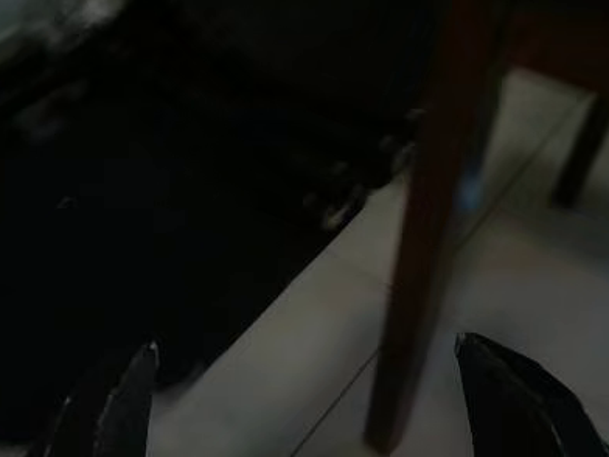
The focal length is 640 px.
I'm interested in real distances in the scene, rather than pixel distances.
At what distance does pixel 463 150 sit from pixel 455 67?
0.205ft

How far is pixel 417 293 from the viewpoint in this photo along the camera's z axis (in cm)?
60.1

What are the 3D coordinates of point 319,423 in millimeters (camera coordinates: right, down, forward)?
(21, 274, 880)

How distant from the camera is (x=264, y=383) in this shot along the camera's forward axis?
3.016ft

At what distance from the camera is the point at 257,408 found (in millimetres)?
892

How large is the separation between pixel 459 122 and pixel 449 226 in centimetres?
10.1

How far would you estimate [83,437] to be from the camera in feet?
0.251

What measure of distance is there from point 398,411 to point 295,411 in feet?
0.590

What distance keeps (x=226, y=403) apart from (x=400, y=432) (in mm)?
250

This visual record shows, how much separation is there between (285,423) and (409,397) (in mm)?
205

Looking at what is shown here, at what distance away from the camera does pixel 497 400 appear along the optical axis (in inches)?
3.87

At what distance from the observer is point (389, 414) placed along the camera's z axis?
0.781 metres

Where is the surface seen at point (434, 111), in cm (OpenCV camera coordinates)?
(9.0, -8.2, 46.2)

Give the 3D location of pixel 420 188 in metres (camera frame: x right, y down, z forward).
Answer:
(0.091, -0.031, 0.518)

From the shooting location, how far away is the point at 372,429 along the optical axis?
0.835 m

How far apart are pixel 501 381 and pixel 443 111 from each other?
1.248 ft

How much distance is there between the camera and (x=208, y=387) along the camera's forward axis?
0.914 m

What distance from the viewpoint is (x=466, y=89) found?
43.5 cm
